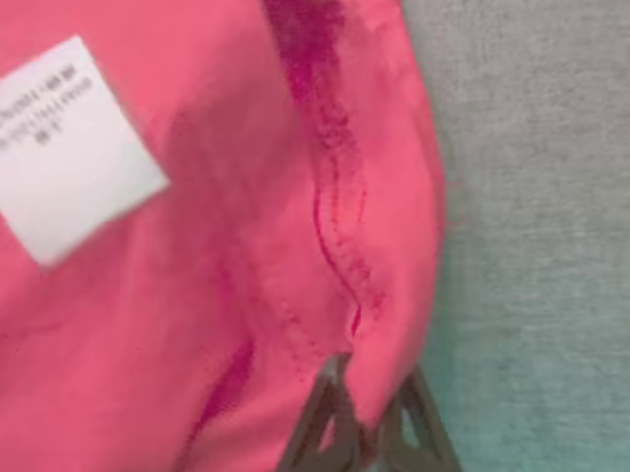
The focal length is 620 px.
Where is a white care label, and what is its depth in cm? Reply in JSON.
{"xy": [68, 167], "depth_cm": 10.2}
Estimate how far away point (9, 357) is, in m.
0.131
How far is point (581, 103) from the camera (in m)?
0.154
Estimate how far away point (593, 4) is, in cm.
16.7
